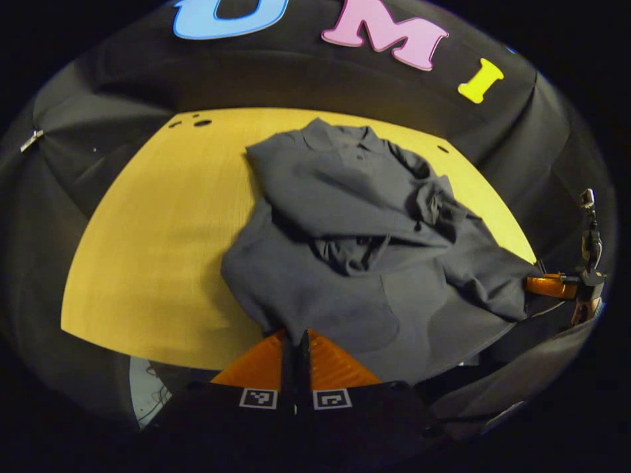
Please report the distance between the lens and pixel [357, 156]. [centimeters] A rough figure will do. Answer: 44cm.
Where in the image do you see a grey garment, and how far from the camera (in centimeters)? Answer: [364, 243], 26cm
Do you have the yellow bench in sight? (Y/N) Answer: Y.
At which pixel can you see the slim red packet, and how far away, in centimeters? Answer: Slim red packet not found.
